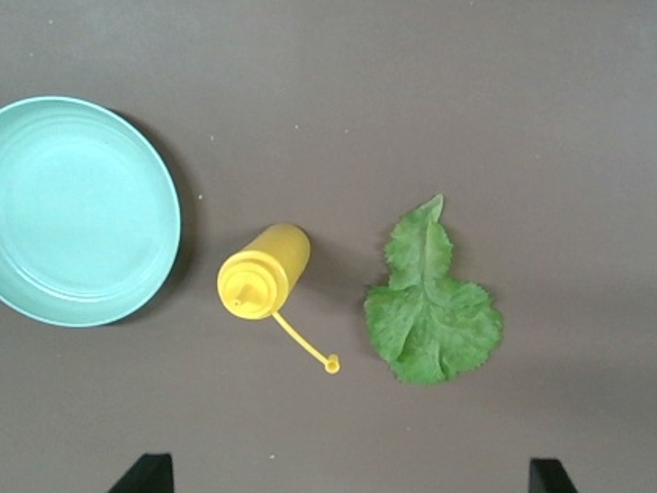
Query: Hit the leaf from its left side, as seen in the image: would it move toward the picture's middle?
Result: no
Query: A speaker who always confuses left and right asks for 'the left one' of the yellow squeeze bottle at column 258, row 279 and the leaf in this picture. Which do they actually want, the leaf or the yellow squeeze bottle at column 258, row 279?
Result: the leaf
